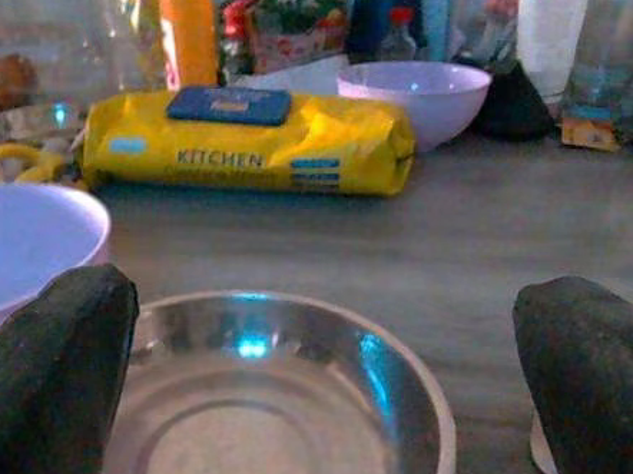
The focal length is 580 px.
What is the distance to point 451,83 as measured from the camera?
1.872 ft

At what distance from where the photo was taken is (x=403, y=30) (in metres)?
0.61

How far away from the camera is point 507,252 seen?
14.70 inches

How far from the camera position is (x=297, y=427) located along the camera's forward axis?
8.93 inches

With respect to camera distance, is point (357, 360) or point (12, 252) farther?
point (12, 252)

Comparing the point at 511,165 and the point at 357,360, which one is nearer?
the point at 357,360

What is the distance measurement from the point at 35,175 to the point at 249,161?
0.475 ft

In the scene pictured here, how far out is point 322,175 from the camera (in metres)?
0.40

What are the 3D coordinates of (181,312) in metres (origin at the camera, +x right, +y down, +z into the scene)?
(-0.061, 0.034, 0.255)

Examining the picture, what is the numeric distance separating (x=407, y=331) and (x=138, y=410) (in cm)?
13.5

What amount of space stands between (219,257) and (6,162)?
15.3 centimetres

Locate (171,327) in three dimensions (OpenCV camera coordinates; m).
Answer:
(-0.065, 0.040, 0.252)

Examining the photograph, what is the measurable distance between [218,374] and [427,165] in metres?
0.32

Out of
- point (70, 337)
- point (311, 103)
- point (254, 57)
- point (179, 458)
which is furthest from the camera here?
point (254, 57)

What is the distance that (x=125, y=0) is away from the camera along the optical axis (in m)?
0.67

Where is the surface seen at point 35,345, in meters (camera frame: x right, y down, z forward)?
(-0.033, 0.013, 0.064)

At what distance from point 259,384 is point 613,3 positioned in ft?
1.76

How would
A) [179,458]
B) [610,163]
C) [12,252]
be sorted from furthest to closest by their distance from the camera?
[610,163], [12,252], [179,458]

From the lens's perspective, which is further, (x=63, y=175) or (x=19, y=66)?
(x=19, y=66)

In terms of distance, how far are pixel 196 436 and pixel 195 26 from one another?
428 mm

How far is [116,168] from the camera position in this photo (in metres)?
0.42

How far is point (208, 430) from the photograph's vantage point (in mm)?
226

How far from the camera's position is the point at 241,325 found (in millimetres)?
259
